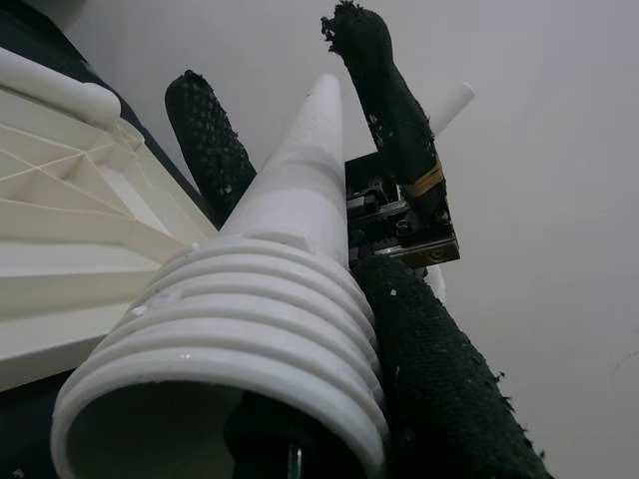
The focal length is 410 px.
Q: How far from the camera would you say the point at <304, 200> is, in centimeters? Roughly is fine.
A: 12 centimeters, roughly.
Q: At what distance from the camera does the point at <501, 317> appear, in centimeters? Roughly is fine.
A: Estimated at 65 centimeters.
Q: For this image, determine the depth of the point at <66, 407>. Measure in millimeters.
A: 63 millimeters or so.
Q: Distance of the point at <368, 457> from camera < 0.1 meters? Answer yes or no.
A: Yes
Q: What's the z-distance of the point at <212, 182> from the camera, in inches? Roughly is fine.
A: I'd say 6 inches.
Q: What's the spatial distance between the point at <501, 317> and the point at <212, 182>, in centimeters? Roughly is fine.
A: About 62 centimeters, straight-line.
